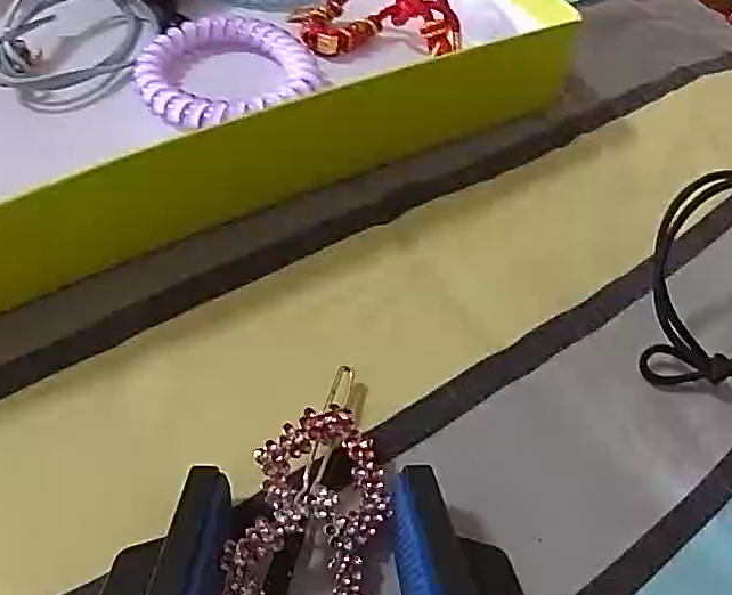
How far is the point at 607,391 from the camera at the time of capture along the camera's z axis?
150 mm

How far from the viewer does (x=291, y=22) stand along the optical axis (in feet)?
0.718

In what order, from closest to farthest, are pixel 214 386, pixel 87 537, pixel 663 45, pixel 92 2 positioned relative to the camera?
pixel 87 537
pixel 214 386
pixel 92 2
pixel 663 45

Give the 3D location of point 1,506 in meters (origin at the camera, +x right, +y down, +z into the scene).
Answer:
(-0.069, 0.040, 0.117)

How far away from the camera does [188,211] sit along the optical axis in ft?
0.496

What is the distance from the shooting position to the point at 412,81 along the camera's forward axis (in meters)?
0.160

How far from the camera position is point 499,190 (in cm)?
18.5

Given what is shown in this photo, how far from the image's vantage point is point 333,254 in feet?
0.539

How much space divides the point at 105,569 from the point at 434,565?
62mm

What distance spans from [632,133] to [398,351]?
0.118m

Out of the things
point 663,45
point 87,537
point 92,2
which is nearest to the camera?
point 87,537

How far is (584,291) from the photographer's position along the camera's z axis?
16.8 centimetres

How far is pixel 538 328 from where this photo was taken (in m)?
0.159

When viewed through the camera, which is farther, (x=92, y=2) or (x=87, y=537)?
(x=92, y=2)

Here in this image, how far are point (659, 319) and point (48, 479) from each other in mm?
145

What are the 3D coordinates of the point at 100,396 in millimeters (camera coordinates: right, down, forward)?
(-54, 20, 135)

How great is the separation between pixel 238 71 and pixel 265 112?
0.224ft

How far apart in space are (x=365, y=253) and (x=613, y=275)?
6.4 cm

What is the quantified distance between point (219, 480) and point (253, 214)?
0.244 feet

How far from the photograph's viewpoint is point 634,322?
16.4cm

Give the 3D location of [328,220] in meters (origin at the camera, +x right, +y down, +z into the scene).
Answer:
(-0.009, -0.019, 0.170)

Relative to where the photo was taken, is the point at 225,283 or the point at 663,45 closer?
the point at 225,283

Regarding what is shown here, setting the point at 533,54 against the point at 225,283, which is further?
the point at 533,54
